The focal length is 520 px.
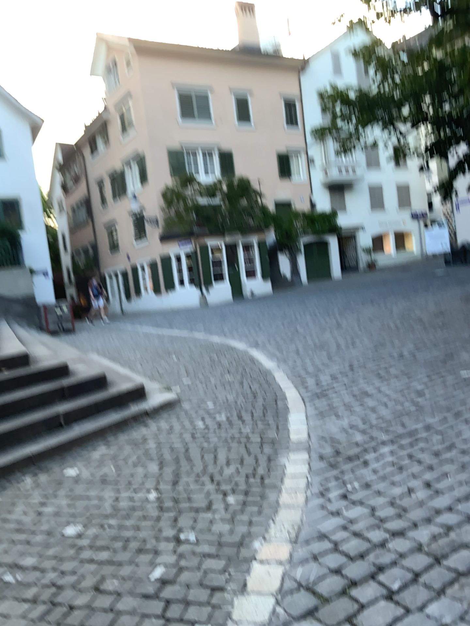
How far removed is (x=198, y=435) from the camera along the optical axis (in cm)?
409

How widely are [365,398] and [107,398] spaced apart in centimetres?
237

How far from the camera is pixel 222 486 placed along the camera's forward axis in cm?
310

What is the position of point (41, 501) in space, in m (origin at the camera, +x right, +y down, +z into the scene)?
(-1.16, 1.18, 3.15)

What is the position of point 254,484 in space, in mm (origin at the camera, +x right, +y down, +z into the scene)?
(123, 1057, 3105)

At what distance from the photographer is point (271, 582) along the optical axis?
2137 millimetres

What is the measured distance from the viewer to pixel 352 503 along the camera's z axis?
2725 millimetres

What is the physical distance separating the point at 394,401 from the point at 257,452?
4.89 ft

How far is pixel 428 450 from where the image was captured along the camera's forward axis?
3299 mm

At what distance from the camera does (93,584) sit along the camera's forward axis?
2.24 m

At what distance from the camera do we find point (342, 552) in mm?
2293

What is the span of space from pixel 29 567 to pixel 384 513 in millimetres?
1708

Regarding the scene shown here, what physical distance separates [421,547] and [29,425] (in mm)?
3139

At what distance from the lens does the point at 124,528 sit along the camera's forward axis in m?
2.71

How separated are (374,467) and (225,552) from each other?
1.17 metres

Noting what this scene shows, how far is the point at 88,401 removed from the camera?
4840 mm

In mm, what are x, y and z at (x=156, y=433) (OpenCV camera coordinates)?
(-626, 1028, 4246)
